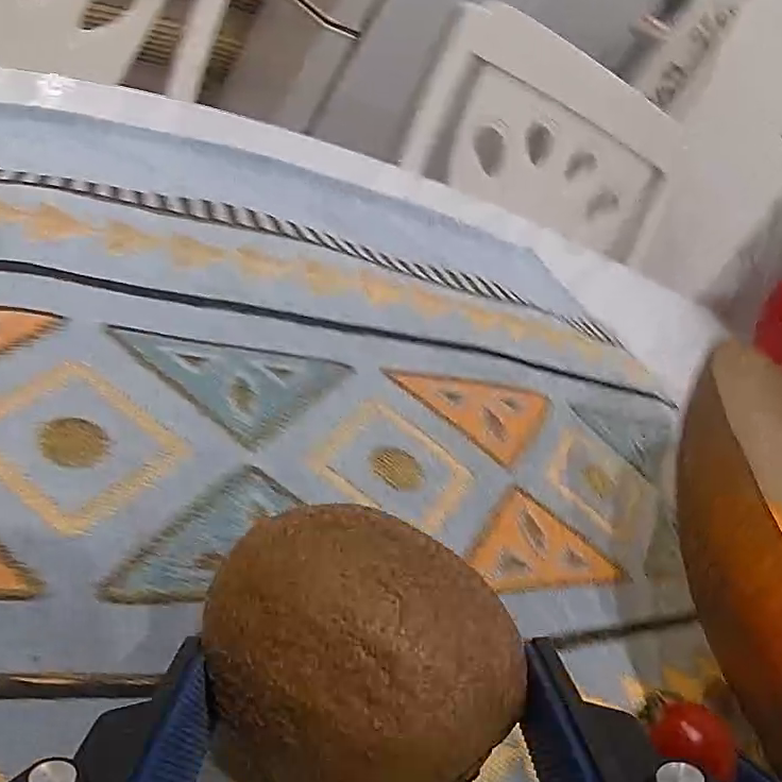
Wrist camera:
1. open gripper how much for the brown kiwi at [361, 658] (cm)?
Around 5.7 centimetres
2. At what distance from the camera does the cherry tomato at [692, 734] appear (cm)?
Around 13.9 centimetres
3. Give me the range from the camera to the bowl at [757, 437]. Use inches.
Around 12.4 inches
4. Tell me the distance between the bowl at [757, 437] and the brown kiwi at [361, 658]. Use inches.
Around 12.2 inches
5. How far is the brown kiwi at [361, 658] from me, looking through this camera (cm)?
Around 9.9 centimetres
